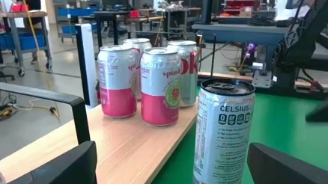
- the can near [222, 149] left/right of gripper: right
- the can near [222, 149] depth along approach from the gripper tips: 118 millimeters
